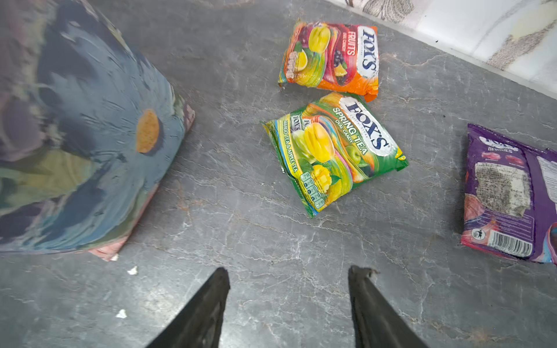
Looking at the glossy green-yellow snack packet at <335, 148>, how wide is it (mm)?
140 millimeters
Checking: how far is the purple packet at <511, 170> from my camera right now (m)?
0.232 meters
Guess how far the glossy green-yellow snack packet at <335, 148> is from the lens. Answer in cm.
24.3 centimeters
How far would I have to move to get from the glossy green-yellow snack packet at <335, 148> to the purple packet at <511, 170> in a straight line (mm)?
208 millimeters
